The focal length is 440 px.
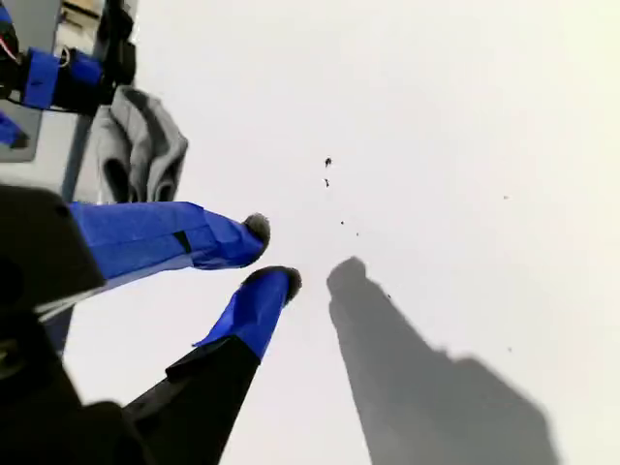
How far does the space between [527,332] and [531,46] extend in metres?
0.072

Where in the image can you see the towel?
[141,145]

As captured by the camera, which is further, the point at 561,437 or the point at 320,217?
the point at 320,217

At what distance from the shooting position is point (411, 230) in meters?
0.132

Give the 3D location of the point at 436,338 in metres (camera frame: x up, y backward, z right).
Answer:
(-0.029, -0.120, 0.034)

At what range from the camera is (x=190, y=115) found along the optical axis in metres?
0.282

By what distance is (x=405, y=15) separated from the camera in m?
0.148

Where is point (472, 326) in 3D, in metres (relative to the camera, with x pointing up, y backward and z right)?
(-0.024, -0.113, 0.041)

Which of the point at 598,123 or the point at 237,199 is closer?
the point at 598,123

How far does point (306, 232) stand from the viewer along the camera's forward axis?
176 millimetres

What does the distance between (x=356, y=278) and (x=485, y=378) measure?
0.052 m

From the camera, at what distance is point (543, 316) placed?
100 millimetres

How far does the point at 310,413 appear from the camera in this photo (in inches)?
6.19

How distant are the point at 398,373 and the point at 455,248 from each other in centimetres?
4.1

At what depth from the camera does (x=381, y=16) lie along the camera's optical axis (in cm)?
15.7

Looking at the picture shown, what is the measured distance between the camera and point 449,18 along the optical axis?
0.440ft

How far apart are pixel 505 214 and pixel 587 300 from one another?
1.08 inches

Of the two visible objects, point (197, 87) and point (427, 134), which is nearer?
point (427, 134)
